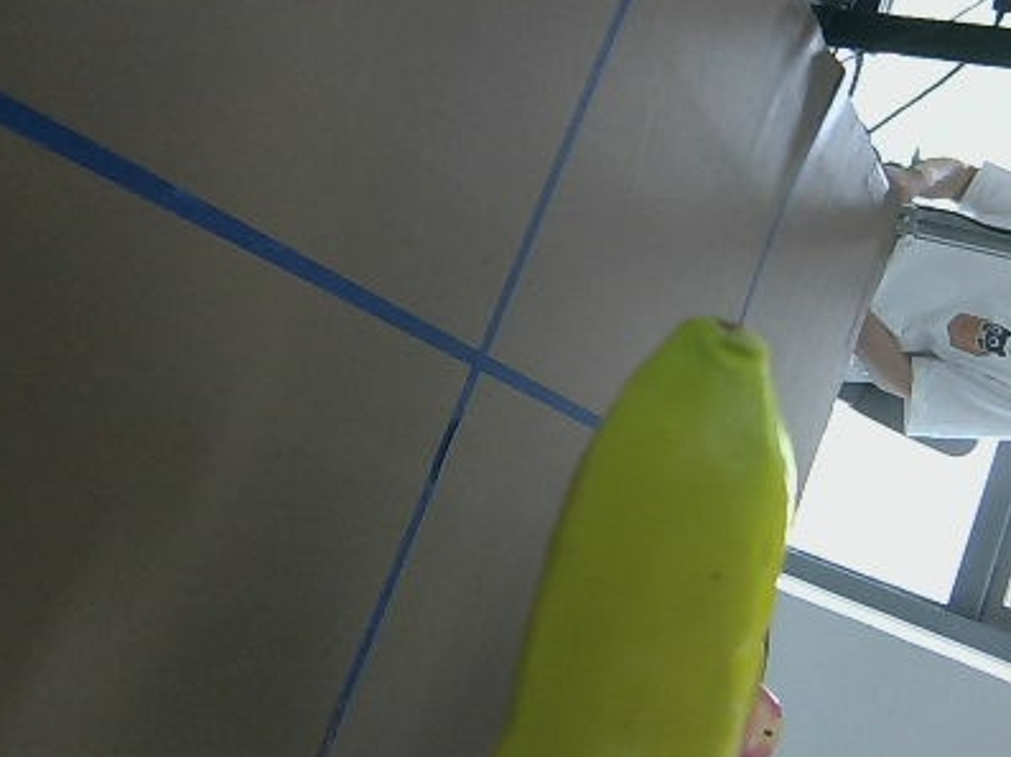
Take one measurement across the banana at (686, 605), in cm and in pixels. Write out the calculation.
Real span ~ 2.6 cm
Edges: (545, 569), (767, 627)
Span in the image = sqrt((767 - 545)**2 + (627 - 569)**2) = 229 px
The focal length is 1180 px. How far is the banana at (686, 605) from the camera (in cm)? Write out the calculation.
Depth = focal length * real span / span in the image = 1180 * 2.6 / 229 = 13.4 cm
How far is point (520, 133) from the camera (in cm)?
67.4
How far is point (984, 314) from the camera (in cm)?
227.1
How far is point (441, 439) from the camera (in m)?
0.683
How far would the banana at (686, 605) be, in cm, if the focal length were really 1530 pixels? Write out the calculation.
Depth = focal length * real span / span in the image = 1530 * 2.6 / 229 = 17.4 cm
